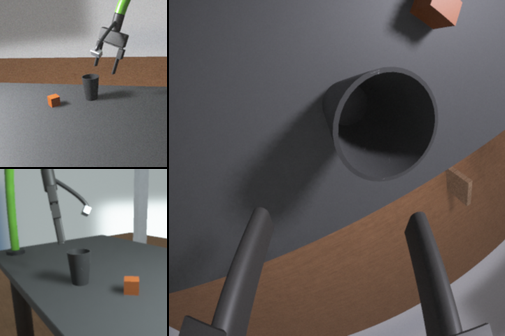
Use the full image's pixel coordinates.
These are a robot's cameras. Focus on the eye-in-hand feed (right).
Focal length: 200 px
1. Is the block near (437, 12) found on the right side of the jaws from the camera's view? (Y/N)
Y
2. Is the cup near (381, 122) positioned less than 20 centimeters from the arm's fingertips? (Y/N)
Y
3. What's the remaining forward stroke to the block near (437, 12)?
Close to 134 millimeters.
